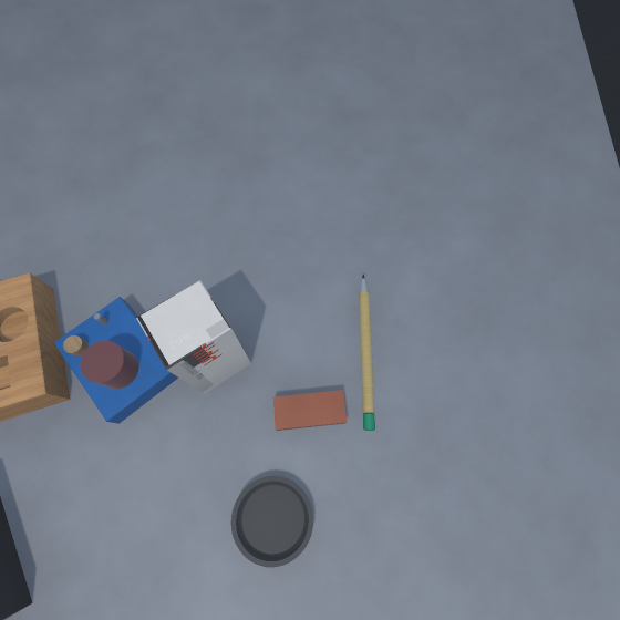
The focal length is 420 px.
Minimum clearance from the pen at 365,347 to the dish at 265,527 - 2.5 inches
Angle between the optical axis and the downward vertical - 19°
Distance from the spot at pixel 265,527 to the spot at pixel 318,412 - 3.5 inches
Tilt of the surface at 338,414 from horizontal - 0°
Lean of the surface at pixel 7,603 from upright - 0°
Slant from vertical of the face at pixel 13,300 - 90°
